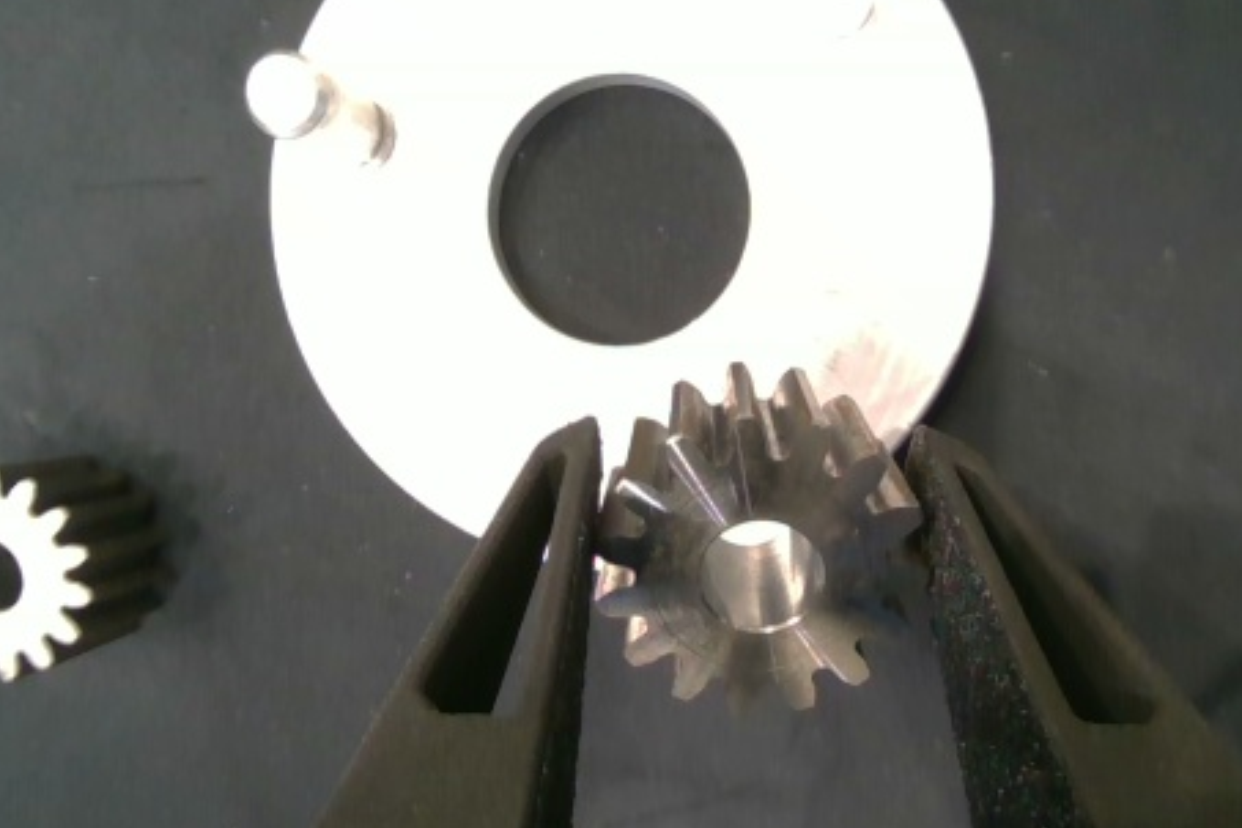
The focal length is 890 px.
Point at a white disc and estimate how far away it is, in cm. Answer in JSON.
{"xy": [823, 69], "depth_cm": 15.9}
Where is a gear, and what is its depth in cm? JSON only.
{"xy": [763, 511], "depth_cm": 10.8}
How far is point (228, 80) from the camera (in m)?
0.177
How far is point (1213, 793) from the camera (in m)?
0.070
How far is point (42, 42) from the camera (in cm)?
18.0
